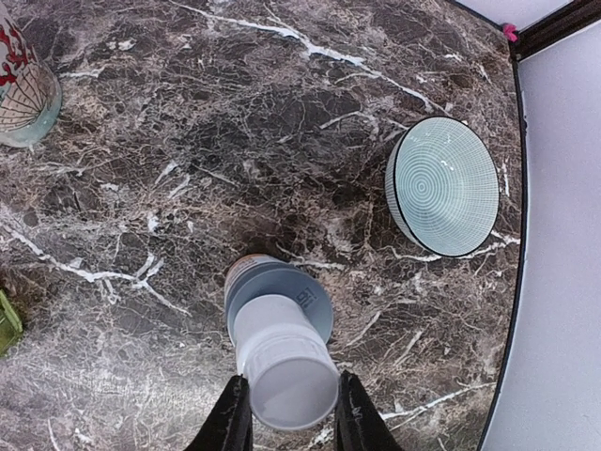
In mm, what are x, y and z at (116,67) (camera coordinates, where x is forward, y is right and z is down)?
(229, -153, -139)

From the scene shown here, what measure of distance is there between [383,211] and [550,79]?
36.9 cm

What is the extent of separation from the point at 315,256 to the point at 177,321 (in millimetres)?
124

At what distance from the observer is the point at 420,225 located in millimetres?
262

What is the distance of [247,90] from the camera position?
254 millimetres

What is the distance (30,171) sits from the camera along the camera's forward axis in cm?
21.1

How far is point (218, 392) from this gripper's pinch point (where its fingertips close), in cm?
18.2

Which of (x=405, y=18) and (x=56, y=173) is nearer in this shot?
(x=56, y=173)

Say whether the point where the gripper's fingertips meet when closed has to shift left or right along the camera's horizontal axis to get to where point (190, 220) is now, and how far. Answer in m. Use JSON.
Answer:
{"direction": "left", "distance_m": 0.079}

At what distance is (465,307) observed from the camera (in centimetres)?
29.6

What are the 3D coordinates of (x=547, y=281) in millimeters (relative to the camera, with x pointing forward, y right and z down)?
(329, 340, 73)

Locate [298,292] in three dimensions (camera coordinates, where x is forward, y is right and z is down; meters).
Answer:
(0.147, 0.003, 0.031)

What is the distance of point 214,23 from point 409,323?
0.333 meters

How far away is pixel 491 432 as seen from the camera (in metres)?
0.350

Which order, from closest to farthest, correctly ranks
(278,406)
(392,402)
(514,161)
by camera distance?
1. (278,406)
2. (392,402)
3. (514,161)

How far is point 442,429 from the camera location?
28.9cm

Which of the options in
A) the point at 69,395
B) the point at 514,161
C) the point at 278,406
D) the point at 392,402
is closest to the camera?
the point at 278,406

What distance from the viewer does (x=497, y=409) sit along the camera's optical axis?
357 millimetres

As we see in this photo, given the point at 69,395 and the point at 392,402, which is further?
the point at 392,402

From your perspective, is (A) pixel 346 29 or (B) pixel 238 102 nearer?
(B) pixel 238 102

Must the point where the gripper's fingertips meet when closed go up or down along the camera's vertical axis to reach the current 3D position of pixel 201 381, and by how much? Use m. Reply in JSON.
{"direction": "down", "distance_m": 0.077}

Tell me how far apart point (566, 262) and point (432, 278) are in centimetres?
21.6

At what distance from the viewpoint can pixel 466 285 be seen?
29.7 centimetres

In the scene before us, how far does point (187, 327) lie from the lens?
23.8cm

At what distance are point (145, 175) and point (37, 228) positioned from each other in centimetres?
10.9

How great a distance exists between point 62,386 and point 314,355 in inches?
10.38

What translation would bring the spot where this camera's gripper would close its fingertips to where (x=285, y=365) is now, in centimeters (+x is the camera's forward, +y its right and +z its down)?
(-0.9, -0.2, -1.3)
